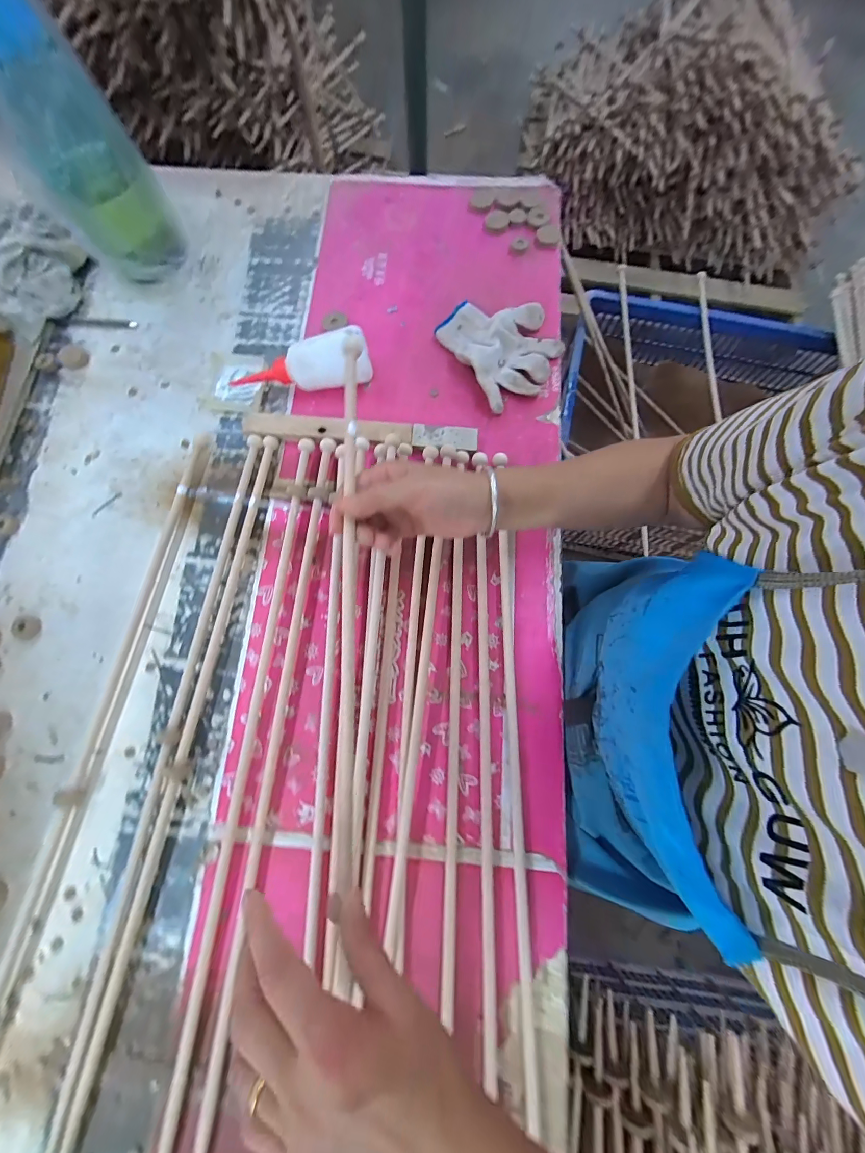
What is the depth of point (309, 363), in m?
0.471
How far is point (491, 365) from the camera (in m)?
0.504
